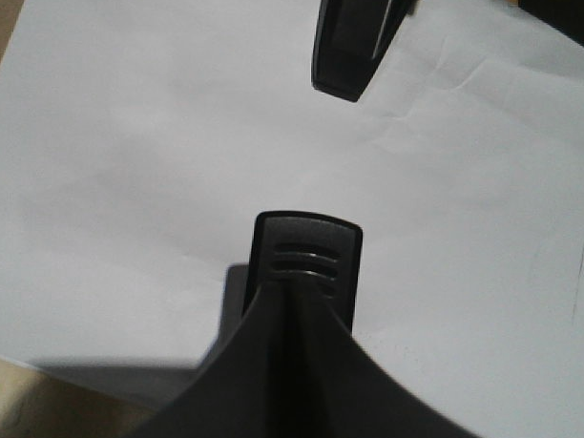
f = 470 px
| estimated depth of the point at (74, 302) | 20cm. |
| depth of the point at (477, 337) | 22cm. |
| the point at (333, 330) distance to camera | 9cm. |
| the point at (343, 401) distance to camera | 7cm. |
| range to the point at (561, 214) | 25cm. |
| the point at (156, 407) distance to camera | 19cm. |
| the point at (195, 29) camera range | 23cm. |
